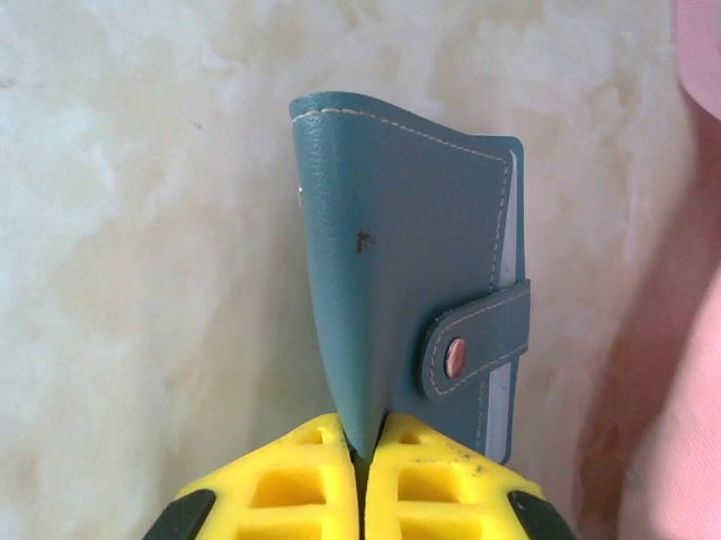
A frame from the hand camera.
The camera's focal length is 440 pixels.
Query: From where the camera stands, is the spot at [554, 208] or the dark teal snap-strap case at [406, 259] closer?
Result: That's the dark teal snap-strap case at [406, 259].
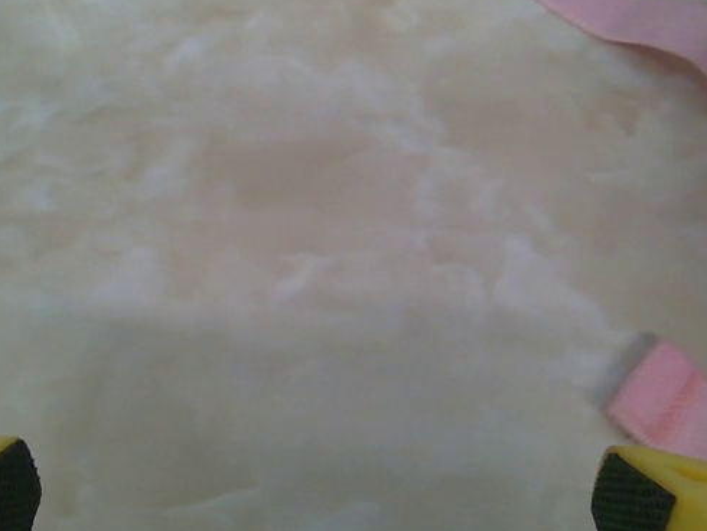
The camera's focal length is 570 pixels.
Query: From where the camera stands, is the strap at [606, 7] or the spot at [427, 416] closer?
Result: That's the spot at [427, 416].
